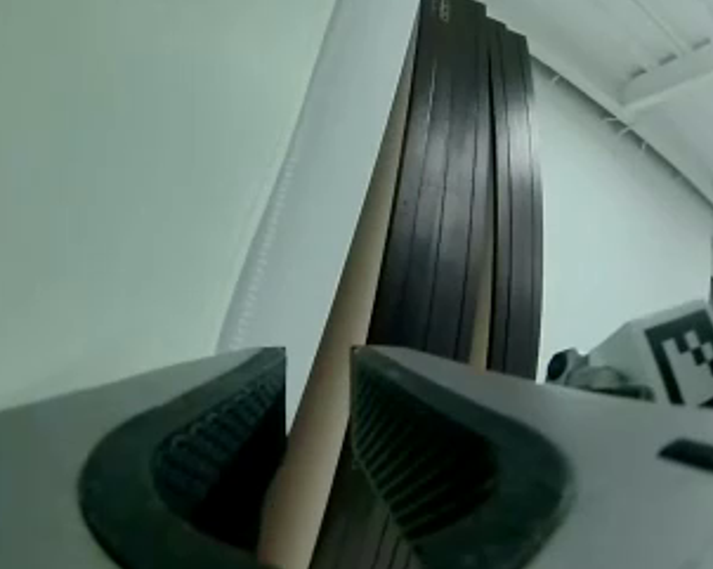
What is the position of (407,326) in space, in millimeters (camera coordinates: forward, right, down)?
(522, 71, 61)

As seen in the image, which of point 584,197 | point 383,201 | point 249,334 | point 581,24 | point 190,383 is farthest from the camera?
point 584,197

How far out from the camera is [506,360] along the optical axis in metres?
0.73

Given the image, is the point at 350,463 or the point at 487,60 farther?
the point at 487,60

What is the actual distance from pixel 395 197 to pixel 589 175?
2.36 metres

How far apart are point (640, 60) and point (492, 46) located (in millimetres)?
2079

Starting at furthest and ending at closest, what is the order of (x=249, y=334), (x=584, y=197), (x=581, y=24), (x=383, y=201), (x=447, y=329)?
(x=584, y=197), (x=581, y=24), (x=447, y=329), (x=383, y=201), (x=249, y=334)

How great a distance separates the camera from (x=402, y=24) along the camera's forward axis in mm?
396

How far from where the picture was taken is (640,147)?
97.02 inches

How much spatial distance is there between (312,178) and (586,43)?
246.9 centimetres

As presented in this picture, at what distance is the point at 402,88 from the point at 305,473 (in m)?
0.54

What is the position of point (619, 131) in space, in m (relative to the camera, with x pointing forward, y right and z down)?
(2.319, 2.110, -1.048)

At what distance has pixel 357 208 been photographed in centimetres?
39.3

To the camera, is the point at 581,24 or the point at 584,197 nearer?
the point at 581,24

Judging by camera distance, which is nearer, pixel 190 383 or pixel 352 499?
pixel 190 383

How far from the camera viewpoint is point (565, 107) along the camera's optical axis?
6.773 feet

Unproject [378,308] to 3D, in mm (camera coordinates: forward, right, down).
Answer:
(490, 30, 32)

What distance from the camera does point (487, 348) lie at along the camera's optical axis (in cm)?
71.3

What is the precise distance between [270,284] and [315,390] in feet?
0.54

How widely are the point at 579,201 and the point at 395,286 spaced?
7.246 feet

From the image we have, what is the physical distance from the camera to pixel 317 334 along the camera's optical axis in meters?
0.39

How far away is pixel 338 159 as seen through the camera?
0.38 meters

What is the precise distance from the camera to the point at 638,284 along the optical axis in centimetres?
248.1
